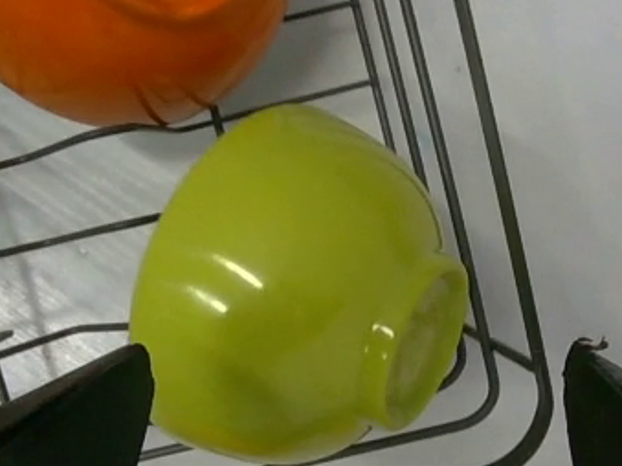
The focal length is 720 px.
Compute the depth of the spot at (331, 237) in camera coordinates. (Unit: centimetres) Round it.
18

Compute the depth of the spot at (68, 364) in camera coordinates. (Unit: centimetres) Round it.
31

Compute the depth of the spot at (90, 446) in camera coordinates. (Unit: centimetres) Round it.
12

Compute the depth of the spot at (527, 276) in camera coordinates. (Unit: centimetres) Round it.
30

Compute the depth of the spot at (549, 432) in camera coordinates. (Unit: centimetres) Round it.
30

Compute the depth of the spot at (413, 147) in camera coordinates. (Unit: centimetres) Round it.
29

